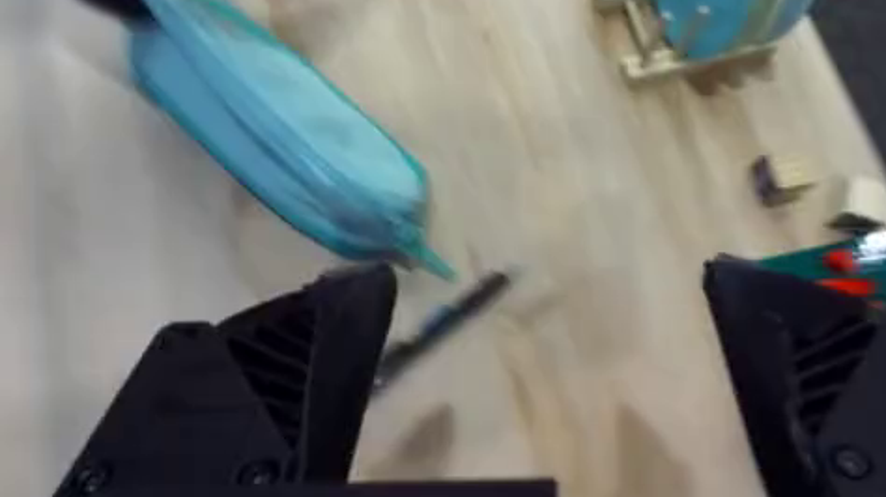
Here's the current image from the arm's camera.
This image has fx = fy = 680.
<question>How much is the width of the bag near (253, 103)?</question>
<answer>about 3 inches</answer>
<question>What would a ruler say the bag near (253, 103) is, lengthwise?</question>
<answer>about 9 inches</answer>
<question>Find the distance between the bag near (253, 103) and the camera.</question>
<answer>about 14 inches</answer>
